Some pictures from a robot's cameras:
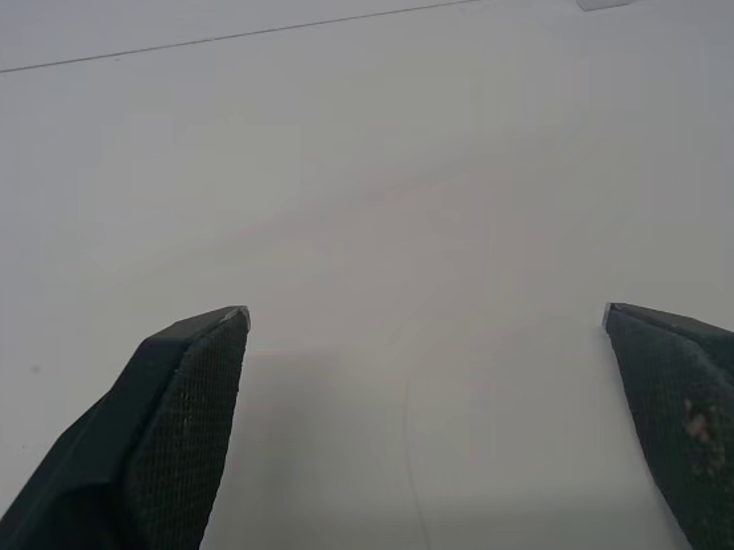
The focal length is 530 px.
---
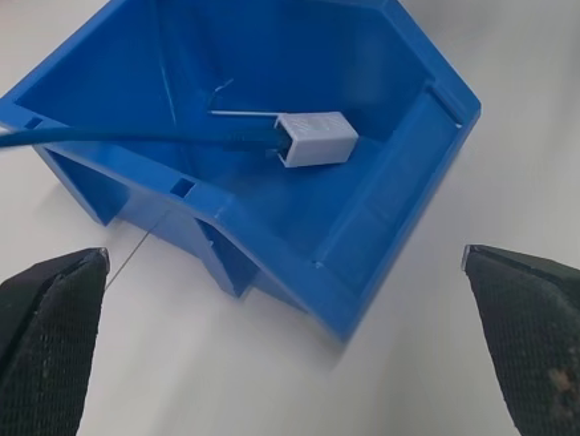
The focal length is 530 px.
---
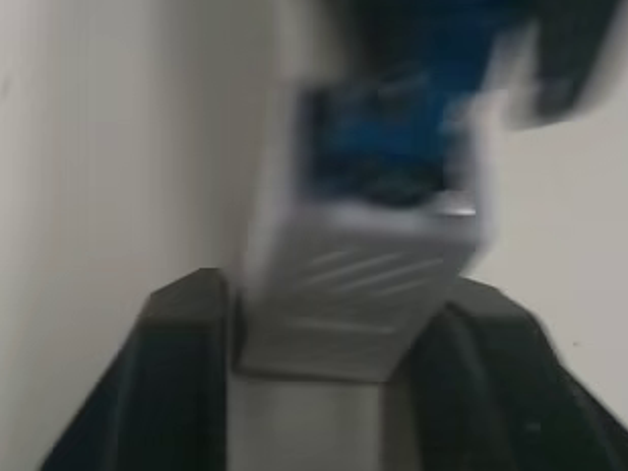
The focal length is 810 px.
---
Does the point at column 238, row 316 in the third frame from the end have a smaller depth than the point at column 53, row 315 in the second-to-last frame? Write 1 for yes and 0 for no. 0
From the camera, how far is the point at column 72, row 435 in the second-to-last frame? approx. 7.9 cm
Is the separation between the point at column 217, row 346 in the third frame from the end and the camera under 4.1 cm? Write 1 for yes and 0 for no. 0
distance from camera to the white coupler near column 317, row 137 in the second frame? approx. 25.1 cm
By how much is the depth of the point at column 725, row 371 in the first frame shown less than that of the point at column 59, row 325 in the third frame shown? 3.7 cm
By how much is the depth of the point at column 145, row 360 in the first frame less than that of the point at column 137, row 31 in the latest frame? 5.3 cm
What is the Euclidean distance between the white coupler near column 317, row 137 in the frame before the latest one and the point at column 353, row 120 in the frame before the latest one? approx. 2.3 cm
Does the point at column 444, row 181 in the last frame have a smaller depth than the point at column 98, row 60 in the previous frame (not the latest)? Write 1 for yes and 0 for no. 1
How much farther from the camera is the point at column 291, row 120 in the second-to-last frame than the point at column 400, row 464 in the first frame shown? 16.3 cm
